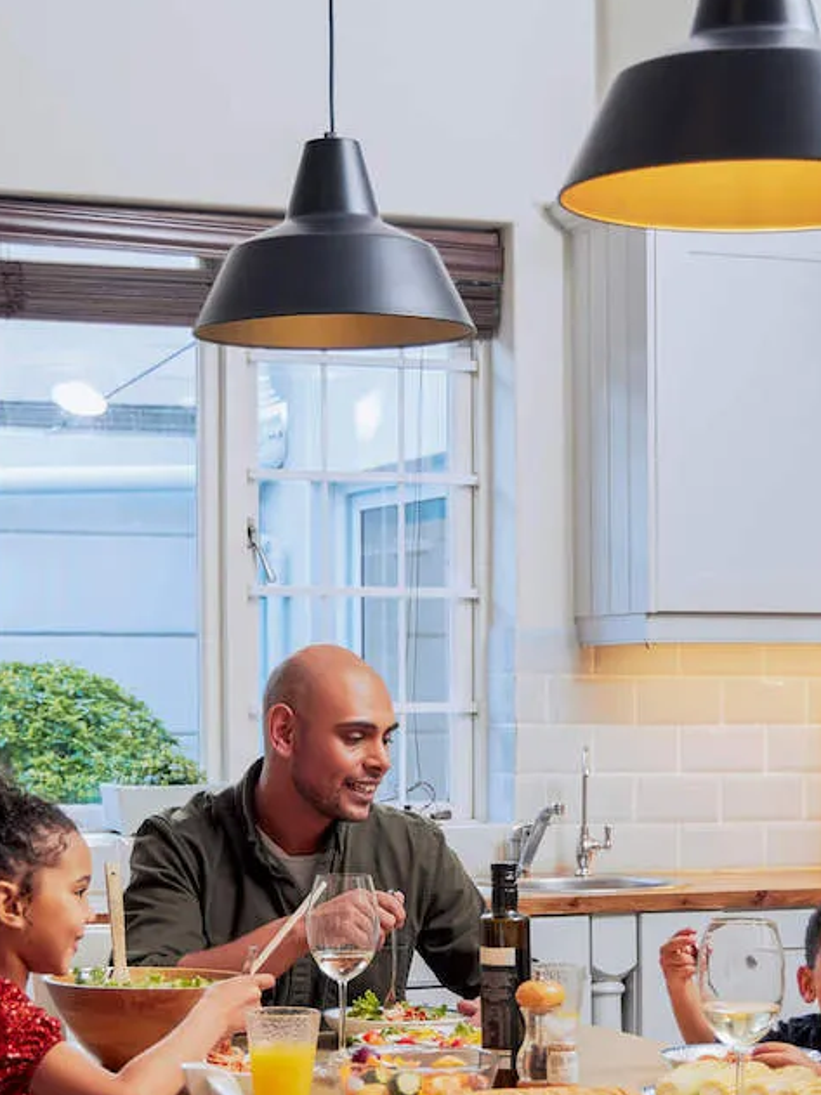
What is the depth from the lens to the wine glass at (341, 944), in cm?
256.8
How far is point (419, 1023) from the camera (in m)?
2.80
